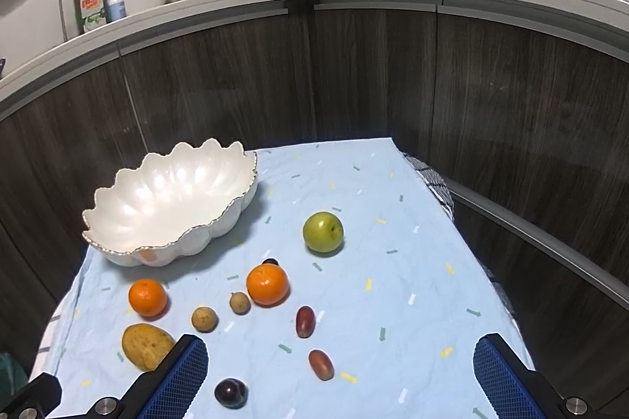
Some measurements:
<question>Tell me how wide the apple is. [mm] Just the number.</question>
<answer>47</answer>
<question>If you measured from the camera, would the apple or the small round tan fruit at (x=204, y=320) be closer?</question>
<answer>small round tan fruit</answer>
